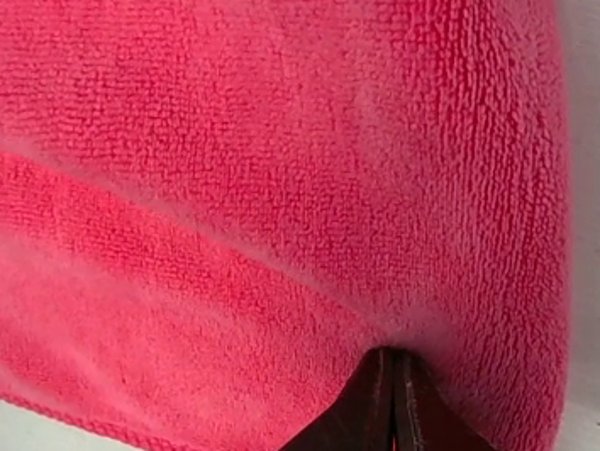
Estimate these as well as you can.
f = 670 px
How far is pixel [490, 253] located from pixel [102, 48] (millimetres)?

around 80 millimetres

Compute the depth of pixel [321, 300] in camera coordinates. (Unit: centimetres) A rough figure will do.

around 14 centimetres

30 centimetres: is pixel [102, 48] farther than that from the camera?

no

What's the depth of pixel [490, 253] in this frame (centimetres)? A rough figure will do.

around 12 centimetres

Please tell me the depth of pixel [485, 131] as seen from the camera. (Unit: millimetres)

around 106 millimetres

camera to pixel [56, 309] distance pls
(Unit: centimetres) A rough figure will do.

around 18 centimetres

